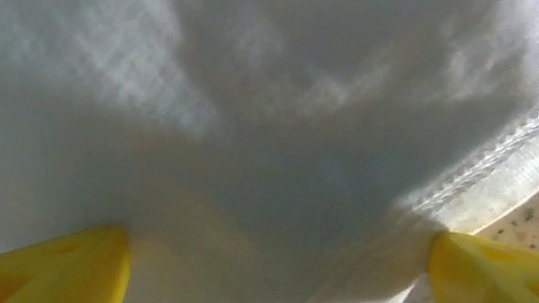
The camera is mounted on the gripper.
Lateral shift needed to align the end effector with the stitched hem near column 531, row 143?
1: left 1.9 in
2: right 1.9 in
2: right 1.9 in
